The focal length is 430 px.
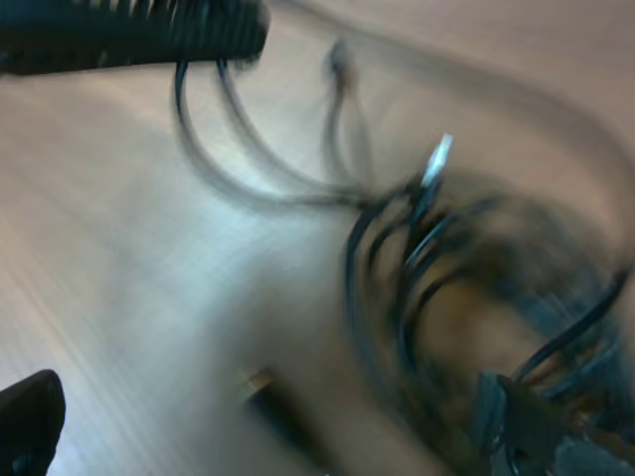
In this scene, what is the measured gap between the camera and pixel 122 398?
0.676 ft

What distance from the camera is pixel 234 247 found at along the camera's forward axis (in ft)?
0.76

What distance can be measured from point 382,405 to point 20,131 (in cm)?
36.3

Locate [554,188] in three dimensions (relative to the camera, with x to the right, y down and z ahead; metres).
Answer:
(0.107, -0.023, 0.206)

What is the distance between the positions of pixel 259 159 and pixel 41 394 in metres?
0.20

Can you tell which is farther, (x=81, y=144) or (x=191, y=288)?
(x=81, y=144)

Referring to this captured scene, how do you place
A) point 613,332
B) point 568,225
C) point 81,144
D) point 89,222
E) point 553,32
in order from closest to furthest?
point 613,332 → point 568,225 → point 553,32 → point 89,222 → point 81,144

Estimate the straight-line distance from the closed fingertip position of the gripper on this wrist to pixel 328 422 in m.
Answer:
0.10

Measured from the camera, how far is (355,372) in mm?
187

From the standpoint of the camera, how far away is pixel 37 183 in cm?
30.3

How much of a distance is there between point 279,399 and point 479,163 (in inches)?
5.87

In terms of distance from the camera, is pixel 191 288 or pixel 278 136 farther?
pixel 278 136

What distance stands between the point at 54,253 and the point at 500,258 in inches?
10.27

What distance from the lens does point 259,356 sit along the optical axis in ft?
0.66

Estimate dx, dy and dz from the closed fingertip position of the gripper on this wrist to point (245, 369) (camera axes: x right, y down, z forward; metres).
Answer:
(-0.024, 0.027, 0.105)

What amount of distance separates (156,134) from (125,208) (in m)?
0.06

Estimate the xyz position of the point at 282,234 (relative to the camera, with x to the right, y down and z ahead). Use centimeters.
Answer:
(-1.9, -0.2, 22.9)

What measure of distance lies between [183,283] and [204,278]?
0.01 m

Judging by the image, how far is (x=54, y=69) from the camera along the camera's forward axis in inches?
4.62

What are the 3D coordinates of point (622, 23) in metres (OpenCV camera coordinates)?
(0.159, -0.113, 0.241)

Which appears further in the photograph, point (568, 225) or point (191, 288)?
point (191, 288)

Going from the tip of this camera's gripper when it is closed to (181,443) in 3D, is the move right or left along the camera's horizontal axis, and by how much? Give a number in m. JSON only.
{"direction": "left", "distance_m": 0.052}

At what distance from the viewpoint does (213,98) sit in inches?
11.69

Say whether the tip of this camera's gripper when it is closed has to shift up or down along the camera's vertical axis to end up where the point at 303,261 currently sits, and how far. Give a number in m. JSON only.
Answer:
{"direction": "up", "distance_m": 0.023}

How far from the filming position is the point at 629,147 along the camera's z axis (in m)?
0.21

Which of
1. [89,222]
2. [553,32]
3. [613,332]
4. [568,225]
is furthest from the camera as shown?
[89,222]

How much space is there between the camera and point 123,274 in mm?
242
